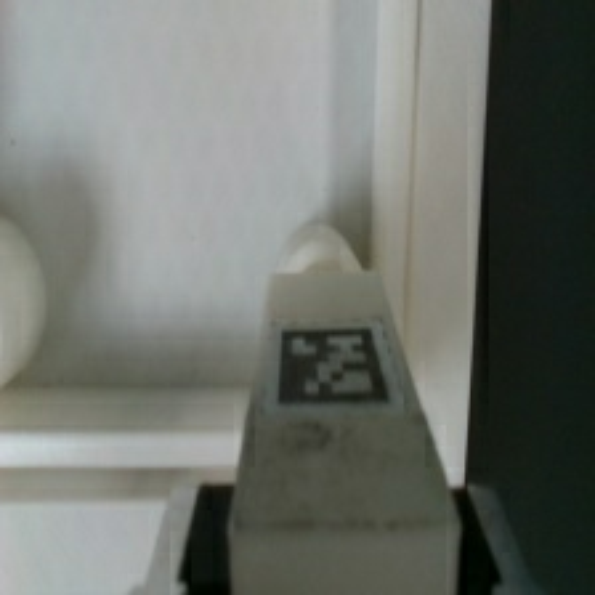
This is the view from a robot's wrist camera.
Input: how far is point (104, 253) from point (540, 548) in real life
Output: Approximately 0.180 meters
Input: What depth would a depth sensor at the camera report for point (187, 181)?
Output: Approximately 0.145 meters
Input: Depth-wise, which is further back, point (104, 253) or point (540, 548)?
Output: Point (540, 548)
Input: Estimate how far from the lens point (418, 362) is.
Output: Approximately 0.131 meters
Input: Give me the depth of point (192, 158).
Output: Approximately 0.144 meters
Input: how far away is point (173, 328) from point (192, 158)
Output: Approximately 0.035 meters
